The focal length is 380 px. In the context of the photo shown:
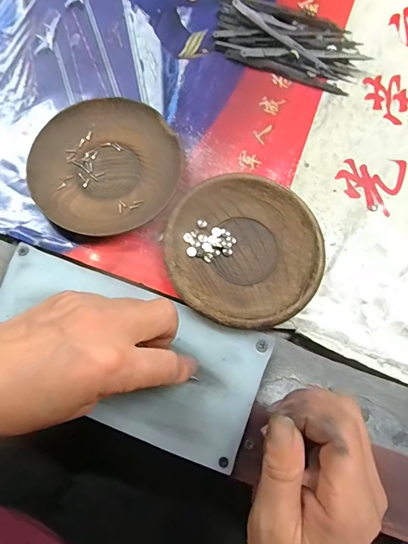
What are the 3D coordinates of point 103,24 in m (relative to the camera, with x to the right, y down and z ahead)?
(-0.090, -0.222, 0.338)

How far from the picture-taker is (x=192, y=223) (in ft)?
0.92

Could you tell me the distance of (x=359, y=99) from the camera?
31.7cm

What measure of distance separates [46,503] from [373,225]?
39.6 centimetres

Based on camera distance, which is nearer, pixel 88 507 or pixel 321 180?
pixel 321 180

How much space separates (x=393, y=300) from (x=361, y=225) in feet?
0.20

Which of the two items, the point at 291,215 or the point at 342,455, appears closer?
the point at 342,455

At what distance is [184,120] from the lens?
0.31 m

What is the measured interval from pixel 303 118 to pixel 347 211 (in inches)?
3.47

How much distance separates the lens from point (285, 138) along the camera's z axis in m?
0.31

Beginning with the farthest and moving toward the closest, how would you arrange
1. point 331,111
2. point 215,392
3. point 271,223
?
1. point 331,111
2. point 271,223
3. point 215,392

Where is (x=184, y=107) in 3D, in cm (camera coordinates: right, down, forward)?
(-1.7, -13.8, 31.8)

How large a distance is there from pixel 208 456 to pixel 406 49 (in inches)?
14.43

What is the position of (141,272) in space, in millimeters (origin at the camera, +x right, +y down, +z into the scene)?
(-46, 0, 280)

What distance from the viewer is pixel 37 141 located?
29.6cm

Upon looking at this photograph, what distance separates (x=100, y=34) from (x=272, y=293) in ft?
0.91

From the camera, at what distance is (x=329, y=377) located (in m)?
0.26

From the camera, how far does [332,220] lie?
291 millimetres

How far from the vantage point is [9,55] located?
1.096ft

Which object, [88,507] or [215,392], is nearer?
[215,392]

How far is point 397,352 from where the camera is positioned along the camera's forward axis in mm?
266

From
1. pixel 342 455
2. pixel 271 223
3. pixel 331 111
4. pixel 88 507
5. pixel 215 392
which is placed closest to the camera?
pixel 342 455

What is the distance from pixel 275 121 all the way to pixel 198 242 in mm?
126
